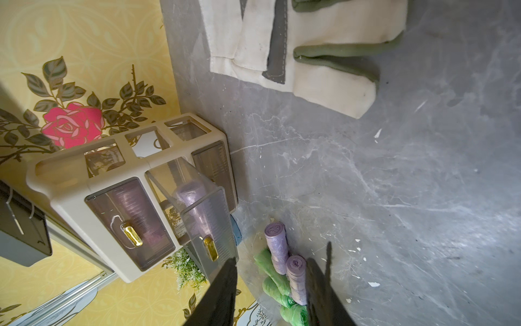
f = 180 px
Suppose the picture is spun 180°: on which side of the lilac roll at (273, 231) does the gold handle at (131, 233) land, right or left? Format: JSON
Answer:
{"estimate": "right"}
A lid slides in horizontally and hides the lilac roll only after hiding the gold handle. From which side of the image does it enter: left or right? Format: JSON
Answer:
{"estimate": "left"}
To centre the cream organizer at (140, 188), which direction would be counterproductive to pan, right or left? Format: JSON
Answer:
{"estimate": "right"}
